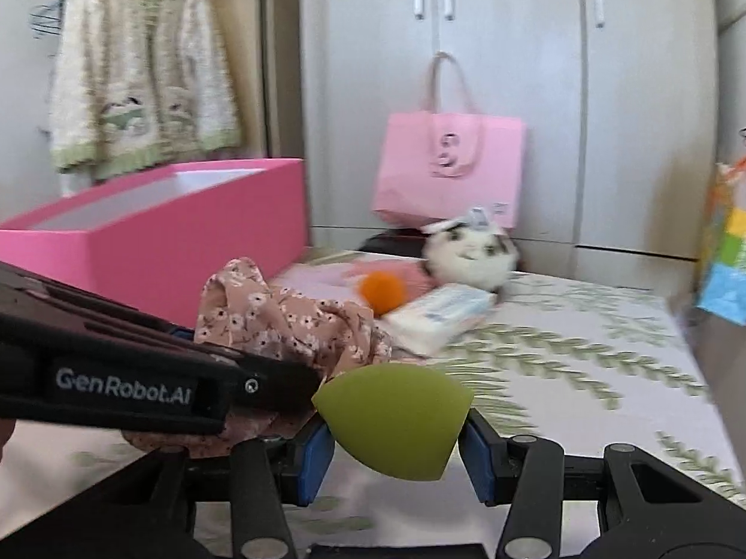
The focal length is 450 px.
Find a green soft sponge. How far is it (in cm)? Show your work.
Position in the image: (396, 416)
Edges: (321, 387), (456, 440)
Span in the image = √((456 − 321)² + (440 − 387)²) = 145 px
Real span ≈ 4.3 cm
Distance = focal length × real span / span in the image = 450 × 4.3 / 145 = 13.3 cm
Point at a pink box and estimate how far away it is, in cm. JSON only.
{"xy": [143, 240], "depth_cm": 26.5}
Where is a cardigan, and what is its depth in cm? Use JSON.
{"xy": [143, 94], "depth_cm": 88.2}
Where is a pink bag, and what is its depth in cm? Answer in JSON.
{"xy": [446, 165], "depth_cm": 91.3}
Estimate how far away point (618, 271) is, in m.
1.016
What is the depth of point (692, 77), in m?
0.748
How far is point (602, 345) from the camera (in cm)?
31.3
